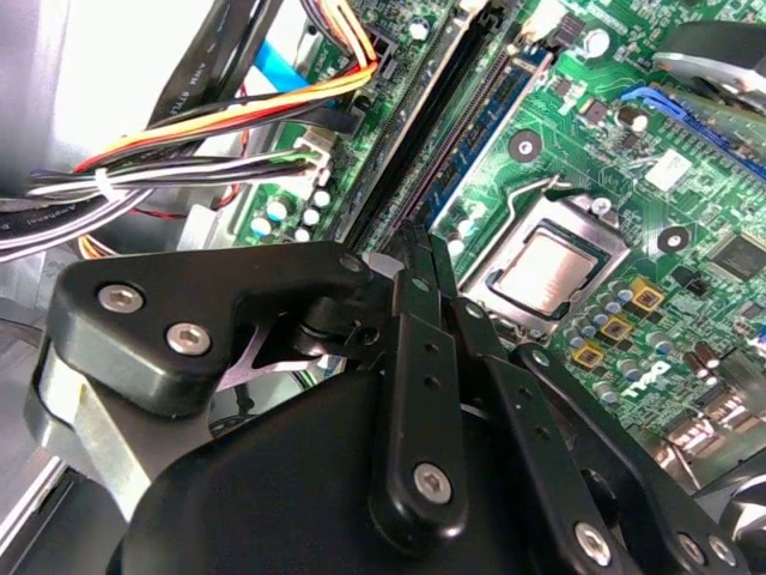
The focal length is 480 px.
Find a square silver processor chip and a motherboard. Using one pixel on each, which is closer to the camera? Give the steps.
Square silver processor chip: at (548, 272), depth ≈ 19.4 cm
Motherboard: at (554, 134), depth ≈ 17.0 cm
Depths: 17.0 < 19.4
Closer: motherboard
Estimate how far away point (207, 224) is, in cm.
20.0
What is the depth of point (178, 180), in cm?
13.2
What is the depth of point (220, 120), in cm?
12.2
